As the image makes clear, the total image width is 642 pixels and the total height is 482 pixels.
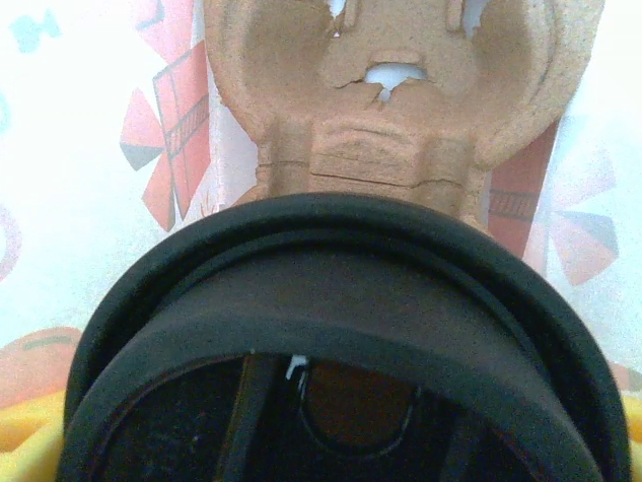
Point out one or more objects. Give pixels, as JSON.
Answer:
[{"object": "takeout coffee", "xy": [332, 292]}, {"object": "pulp carrier", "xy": [403, 120]}]

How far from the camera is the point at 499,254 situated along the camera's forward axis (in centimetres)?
6.0

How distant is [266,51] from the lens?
115 mm

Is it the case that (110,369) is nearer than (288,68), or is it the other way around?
(110,369)

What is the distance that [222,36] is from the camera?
110mm

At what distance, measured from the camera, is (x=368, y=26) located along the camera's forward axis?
12.3 cm

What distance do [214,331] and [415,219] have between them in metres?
0.03

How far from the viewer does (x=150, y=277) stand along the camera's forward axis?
6.5cm

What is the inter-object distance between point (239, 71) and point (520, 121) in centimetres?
7.7

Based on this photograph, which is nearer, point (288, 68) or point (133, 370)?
point (133, 370)

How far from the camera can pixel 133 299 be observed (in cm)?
6.6

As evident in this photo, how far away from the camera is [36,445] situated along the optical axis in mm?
61

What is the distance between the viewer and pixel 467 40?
11.8 cm

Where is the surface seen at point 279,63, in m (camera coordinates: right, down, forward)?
(-0.012, -0.053, 0.119)

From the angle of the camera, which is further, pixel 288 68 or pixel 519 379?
pixel 288 68

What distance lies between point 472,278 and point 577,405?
0.03 meters

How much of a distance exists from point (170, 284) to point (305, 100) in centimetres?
7.7

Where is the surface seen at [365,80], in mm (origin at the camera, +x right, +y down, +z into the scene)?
(14, -52, 129)
